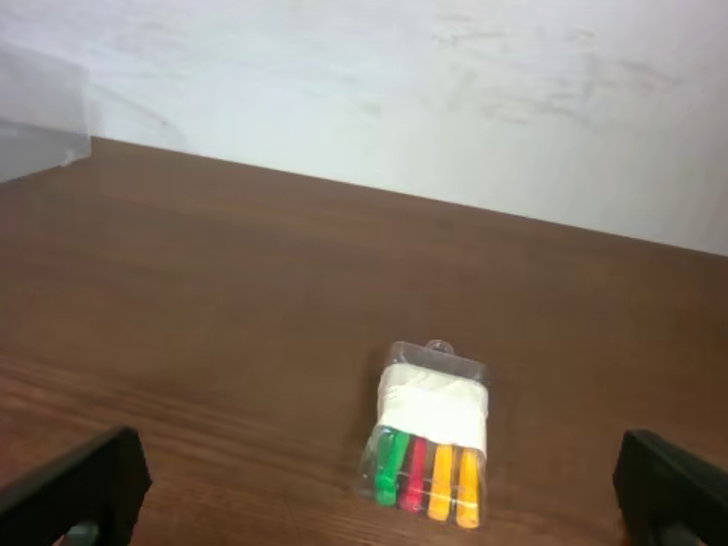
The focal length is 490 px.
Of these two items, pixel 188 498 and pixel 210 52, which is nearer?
pixel 188 498

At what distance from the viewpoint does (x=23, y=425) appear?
0.922 ft

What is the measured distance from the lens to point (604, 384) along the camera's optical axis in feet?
1.213

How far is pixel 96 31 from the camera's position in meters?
0.583

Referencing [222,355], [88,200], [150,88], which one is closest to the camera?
[222,355]

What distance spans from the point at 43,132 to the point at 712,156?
2.657 feet

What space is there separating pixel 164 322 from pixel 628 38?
513 mm

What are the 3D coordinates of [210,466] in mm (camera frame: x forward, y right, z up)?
(273, -85, -107)

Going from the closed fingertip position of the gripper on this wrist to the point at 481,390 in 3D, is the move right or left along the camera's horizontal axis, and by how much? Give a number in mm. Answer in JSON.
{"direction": "right", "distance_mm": 71}

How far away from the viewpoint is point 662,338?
429 mm

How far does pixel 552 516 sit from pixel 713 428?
0.163 meters

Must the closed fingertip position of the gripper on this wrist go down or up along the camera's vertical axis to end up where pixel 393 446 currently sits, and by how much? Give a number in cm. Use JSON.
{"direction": "down", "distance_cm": 6.0}

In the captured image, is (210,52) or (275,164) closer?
(210,52)

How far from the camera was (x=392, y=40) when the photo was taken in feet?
1.741

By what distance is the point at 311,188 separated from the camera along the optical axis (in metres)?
0.599

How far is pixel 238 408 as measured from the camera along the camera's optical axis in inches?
12.17

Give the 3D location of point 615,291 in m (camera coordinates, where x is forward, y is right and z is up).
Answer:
(0.488, 0.253, -0.019)

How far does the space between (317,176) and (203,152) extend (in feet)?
0.502

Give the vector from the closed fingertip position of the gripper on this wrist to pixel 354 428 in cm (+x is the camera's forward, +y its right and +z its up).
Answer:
(21.2, -0.8, -6.2)

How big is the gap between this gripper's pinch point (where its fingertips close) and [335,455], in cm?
20.8

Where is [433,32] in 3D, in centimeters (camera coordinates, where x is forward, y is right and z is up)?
(51.8, 7.4, 25.6)

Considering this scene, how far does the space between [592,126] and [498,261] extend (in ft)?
0.634

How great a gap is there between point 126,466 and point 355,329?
0.300 meters

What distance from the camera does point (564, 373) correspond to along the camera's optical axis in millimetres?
374

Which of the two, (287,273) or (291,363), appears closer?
(291,363)

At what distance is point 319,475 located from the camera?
277 millimetres

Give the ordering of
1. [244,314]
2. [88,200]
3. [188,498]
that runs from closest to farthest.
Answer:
[188,498] → [244,314] → [88,200]
